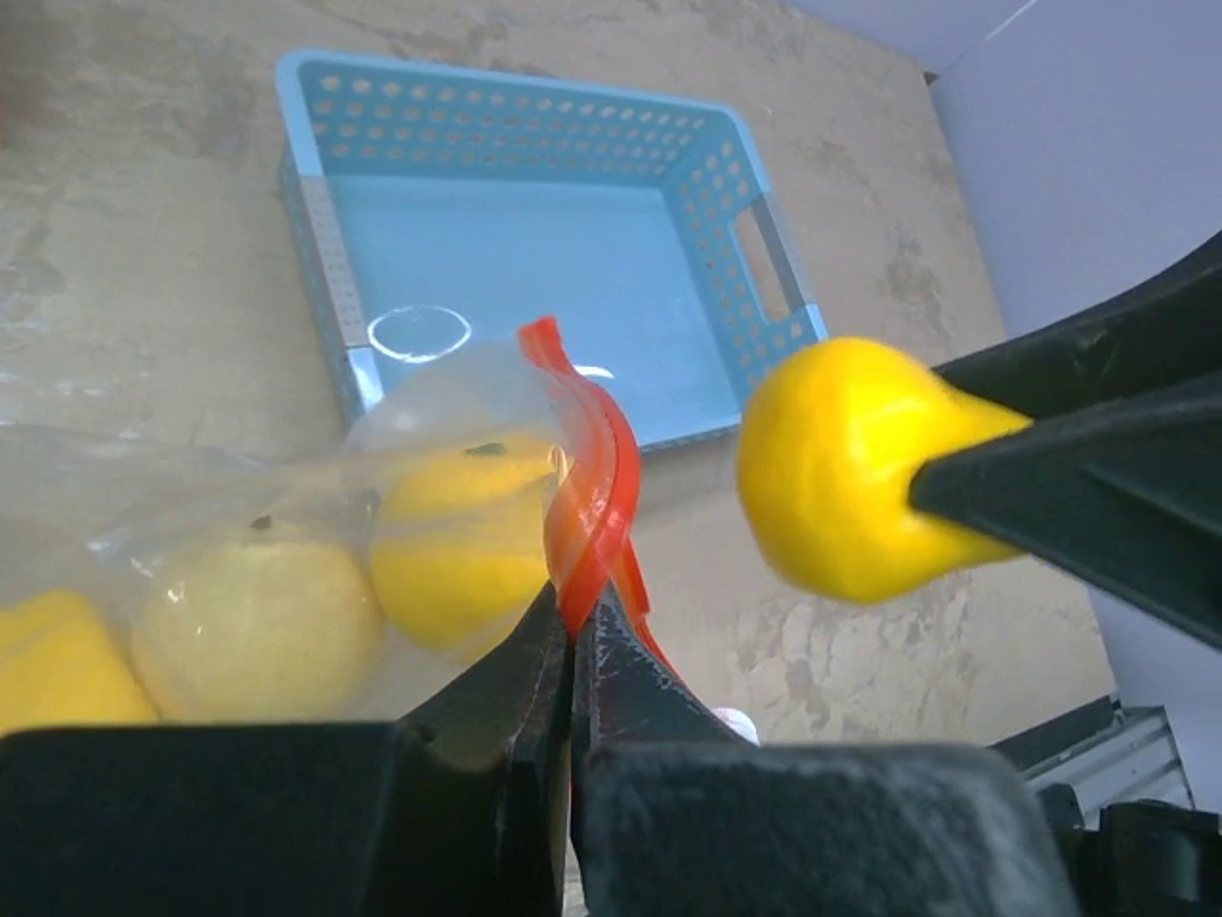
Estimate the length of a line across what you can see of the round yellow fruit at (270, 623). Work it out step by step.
True span ≈ 9.1 cm
Edges: (131, 629), (381, 620)
Span in pixels = sqrt((381 - 131)^2 + (629 - 620)^2) = 250 px
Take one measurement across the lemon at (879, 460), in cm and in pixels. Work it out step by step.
True span ≈ 6.4 cm
Edges: (861, 601), (894, 349)
Span in pixels = sqrt((894 - 861)^2 + (601 - 349)^2) = 254 px
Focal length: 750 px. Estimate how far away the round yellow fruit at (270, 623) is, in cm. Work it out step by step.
Depth = focal length * true span / span in pixels = 750 * 9.1 / 250 = 27.3 cm
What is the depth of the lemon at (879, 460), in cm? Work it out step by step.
Depth = focal length * true span / span in pixels = 750 * 6.4 / 254 = 18.9 cm
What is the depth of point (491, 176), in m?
0.460
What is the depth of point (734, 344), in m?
0.519
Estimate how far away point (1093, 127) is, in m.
0.740
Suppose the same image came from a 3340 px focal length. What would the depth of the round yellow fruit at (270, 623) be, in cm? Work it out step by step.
Depth = focal length * true span / span in pixels = 3340 * 9.1 / 250 = 121.6 cm
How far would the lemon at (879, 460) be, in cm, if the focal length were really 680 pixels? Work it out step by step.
Depth = focal length * true span / span in pixels = 680 * 6.4 / 254 = 17.1 cm
